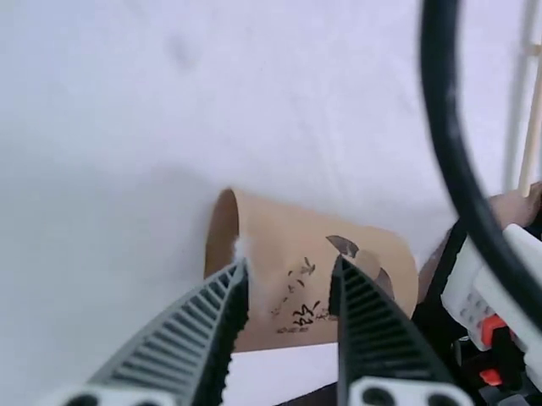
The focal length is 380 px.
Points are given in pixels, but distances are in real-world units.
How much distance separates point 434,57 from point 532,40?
0.160 feet

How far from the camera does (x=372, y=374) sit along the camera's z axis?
3.38 inches

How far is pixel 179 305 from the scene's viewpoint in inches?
4.31

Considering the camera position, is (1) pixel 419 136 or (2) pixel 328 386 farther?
(2) pixel 328 386

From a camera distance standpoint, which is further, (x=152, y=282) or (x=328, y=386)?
(x=328, y=386)

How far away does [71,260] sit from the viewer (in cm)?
18.6

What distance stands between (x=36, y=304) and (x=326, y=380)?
0.18 m

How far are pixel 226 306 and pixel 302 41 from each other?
0.11m

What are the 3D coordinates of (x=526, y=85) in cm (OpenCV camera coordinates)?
(12.9, -5.6, 18.9)

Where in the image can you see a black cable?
[449,136]

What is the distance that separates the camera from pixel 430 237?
0.725 ft

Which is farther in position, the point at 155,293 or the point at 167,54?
the point at 155,293

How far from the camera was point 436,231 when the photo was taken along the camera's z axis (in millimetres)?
220

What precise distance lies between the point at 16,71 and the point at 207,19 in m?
0.07

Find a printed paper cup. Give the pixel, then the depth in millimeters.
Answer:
(292,254), 143 millimeters

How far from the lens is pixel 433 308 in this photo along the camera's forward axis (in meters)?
0.23

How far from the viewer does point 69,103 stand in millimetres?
153

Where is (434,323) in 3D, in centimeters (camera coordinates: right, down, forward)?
(10.3, 7.5, 23.3)

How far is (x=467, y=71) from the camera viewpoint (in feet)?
0.59
